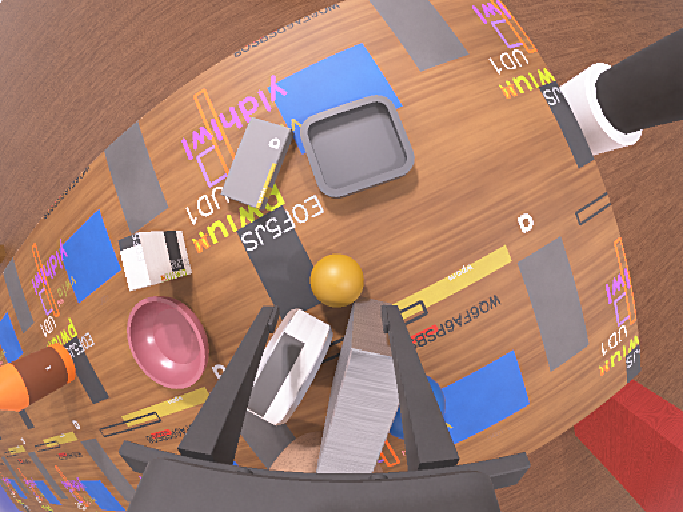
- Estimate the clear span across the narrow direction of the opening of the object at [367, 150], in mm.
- Approx. 57 mm
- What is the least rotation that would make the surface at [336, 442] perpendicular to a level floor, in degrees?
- Approx. 90°
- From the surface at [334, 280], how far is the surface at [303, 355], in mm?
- Approx. 55 mm
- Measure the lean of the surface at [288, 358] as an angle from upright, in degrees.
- Approx. 54°
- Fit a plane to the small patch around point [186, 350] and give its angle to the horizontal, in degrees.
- Approx. 0°
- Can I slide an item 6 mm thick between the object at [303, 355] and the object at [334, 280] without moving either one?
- Yep
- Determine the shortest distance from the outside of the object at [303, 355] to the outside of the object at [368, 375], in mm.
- Approx. 10 mm
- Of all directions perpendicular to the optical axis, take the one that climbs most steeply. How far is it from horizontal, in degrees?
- Approx. 6°
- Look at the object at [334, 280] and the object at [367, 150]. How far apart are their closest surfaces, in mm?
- Approx. 42 mm
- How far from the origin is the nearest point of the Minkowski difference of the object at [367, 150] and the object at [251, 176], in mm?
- Approx. 8 mm
